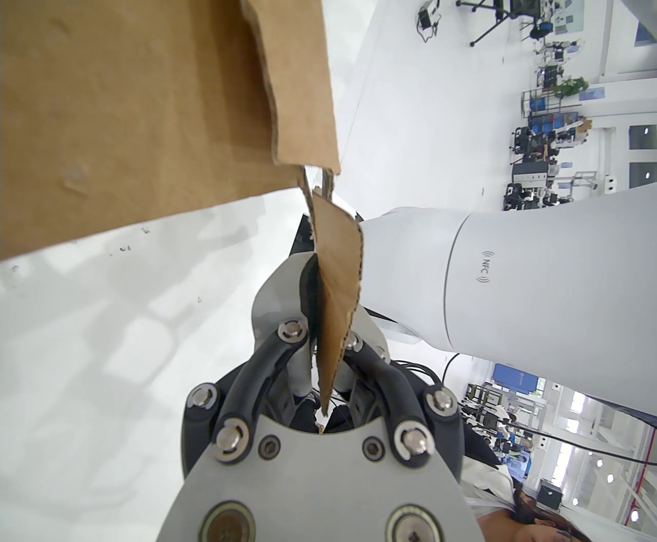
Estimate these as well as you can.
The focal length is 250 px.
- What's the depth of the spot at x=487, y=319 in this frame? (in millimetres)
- 275 millimetres
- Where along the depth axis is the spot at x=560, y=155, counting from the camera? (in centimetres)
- 421.1 centimetres
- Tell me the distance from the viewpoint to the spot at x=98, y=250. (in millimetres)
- 176 millimetres
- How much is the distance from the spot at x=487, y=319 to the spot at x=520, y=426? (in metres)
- 5.611 metres
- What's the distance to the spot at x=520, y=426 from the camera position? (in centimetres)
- 402.2 centimetres
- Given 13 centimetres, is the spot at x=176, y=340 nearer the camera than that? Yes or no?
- no
